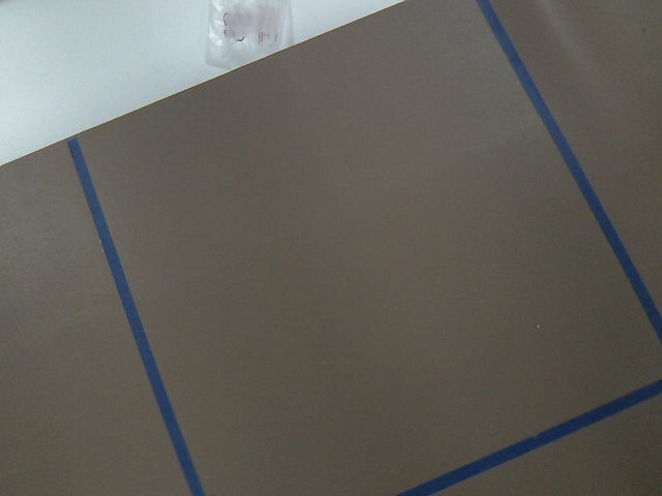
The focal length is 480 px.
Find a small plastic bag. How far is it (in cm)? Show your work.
Location: (249, 30)
Edges: (208, 34), (292, 34)
Size in pixels = 292 - 208 = 84 px
Real size: about 9.8 cm
Depth = focal length * real size / size in pixels = 480 * 9.8 / 84 = 56.0 cm
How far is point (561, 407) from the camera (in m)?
0.388
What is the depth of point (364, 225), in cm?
41.8
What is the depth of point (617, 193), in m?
0.412
